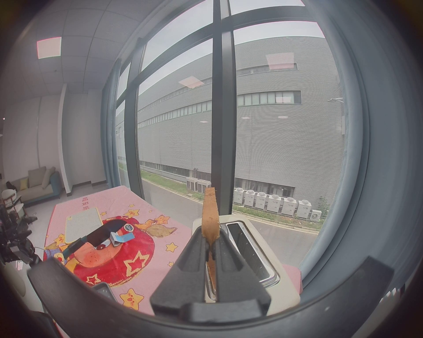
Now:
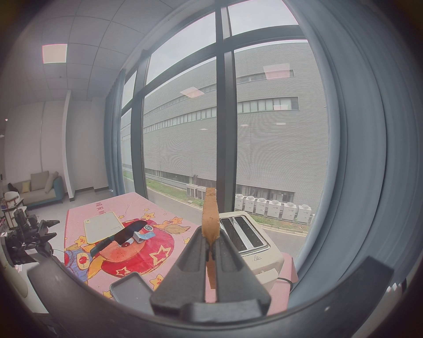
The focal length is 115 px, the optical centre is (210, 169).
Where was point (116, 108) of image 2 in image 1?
[111, 100]
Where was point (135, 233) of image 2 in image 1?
[111, 234]
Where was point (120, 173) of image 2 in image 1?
[115, 167]
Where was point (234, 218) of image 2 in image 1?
[230, 226]
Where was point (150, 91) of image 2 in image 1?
[144, 79]
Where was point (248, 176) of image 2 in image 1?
[248, 170]
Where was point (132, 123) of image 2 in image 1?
[126, 114]
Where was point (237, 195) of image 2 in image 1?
[237, 188]
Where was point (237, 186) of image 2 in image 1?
[236, 180]
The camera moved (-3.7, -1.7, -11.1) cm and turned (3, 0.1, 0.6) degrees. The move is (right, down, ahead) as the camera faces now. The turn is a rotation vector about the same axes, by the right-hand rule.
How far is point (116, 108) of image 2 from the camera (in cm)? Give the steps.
Match in image 1: (111, 100)
Lens distortion: too large to triangulate
Depth ≈ 166.6 cm
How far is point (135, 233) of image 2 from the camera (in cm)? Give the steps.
Match in image 1: (111, 234)
Lens distortion: too large to triangulate
Depth ≈ 40.3 cm
